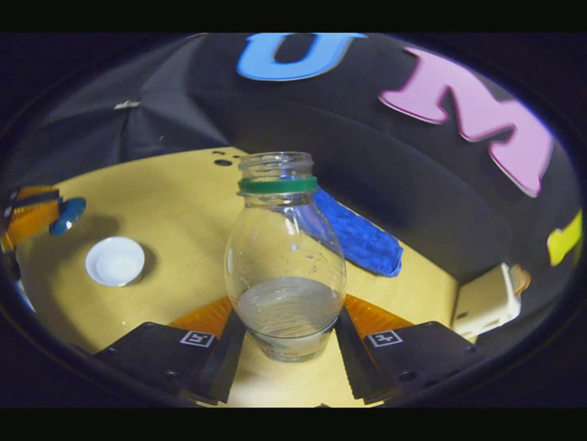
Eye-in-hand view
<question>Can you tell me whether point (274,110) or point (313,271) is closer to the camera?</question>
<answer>point (313,271)</answer>
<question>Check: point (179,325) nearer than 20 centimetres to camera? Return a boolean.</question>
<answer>true</answer>
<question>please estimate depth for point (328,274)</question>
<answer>9.5 centimetres</answer>
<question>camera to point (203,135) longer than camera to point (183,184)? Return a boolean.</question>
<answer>true</answer>
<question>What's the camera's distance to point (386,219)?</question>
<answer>39.8 centimetres</answer>
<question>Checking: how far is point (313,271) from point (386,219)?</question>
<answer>36.4 centimetres</answer>
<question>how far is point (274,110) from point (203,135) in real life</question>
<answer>22.8 centimetres</answer>
